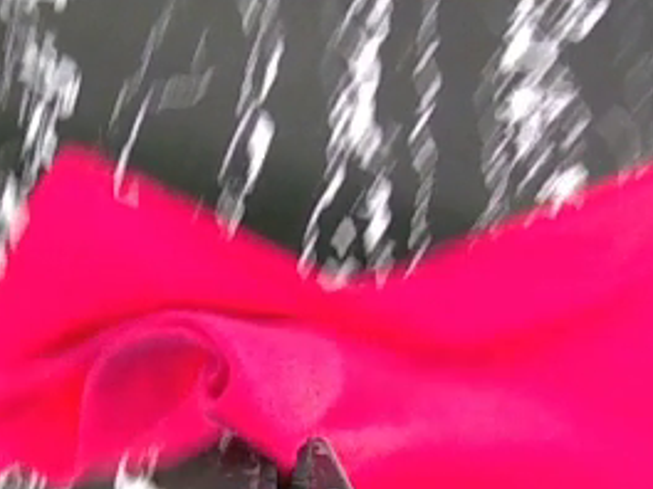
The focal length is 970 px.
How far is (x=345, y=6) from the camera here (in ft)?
1.765

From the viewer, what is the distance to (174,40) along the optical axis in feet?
1.640

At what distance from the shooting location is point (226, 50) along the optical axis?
1.668 feet

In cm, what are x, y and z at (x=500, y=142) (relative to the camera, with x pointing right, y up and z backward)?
(9.7, 5.6, -55.0)

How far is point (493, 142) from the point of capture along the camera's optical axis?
0.549 metres

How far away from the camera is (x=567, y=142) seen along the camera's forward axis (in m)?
0.565

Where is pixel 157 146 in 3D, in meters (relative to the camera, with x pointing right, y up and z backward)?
(-0.085, 0.048, -0.484)

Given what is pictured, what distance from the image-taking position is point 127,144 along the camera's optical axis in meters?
0.479

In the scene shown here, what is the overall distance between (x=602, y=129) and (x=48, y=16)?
316mm

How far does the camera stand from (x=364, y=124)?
0.525m

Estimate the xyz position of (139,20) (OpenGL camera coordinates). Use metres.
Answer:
(-0.095, 0.112, -0.496)

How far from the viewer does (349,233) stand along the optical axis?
0.507 meters

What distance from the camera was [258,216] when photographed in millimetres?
493
